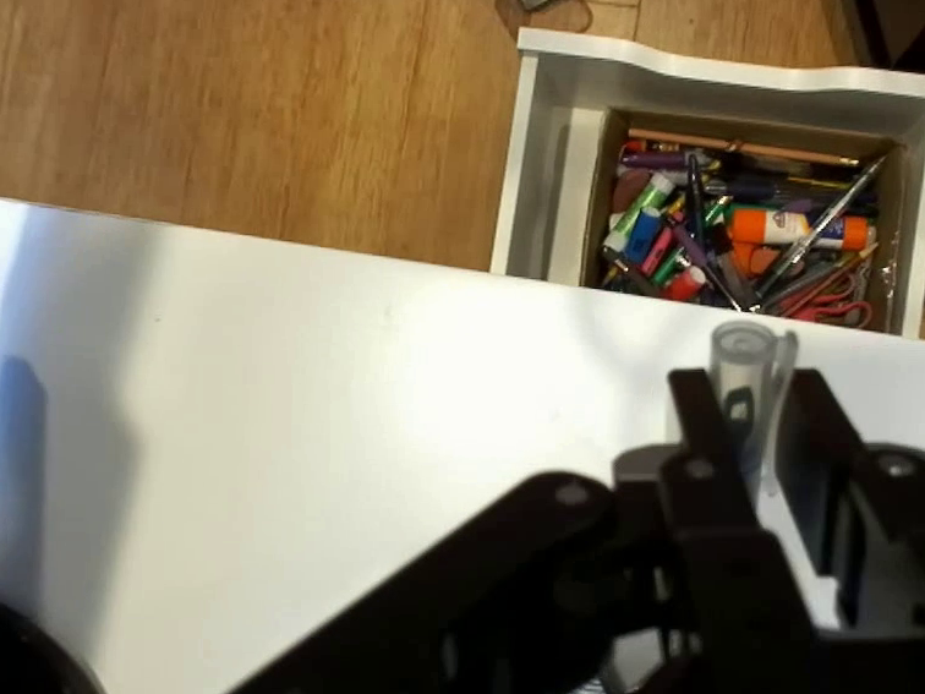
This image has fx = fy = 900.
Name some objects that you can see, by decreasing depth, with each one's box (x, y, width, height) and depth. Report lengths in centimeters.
- red scissors: [781, 272, 91, 57]; 71.3 cm
- pen: [704, 177, 146, 29]; 71.0 cm
- orange glue stick: [728, 206, 144, 45]; 70.9 cm

